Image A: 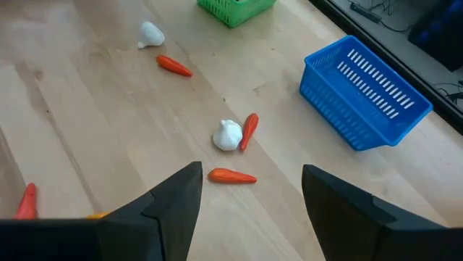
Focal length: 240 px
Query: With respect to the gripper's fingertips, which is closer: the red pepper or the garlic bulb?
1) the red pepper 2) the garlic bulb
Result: 2
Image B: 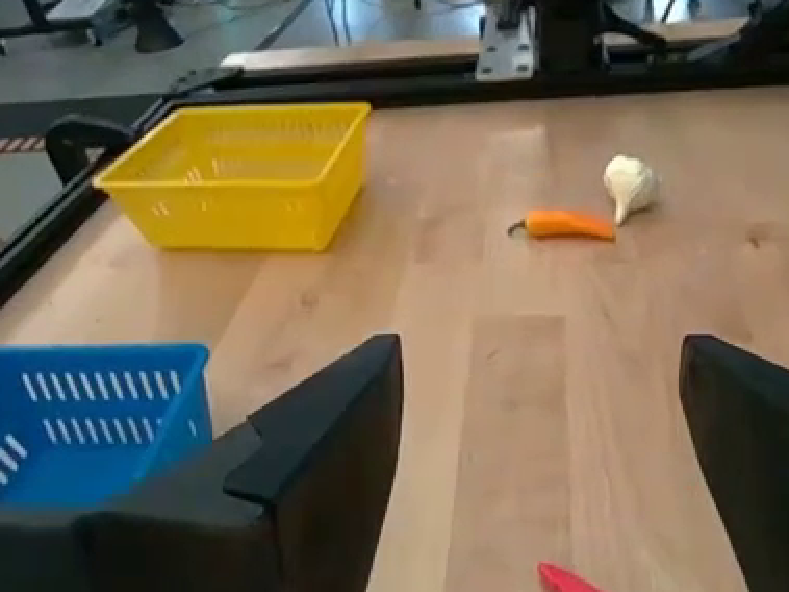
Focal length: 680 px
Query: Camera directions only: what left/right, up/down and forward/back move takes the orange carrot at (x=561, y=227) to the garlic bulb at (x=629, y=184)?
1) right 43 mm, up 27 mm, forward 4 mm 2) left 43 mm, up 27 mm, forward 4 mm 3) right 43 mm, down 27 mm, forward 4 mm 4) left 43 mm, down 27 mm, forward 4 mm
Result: 1
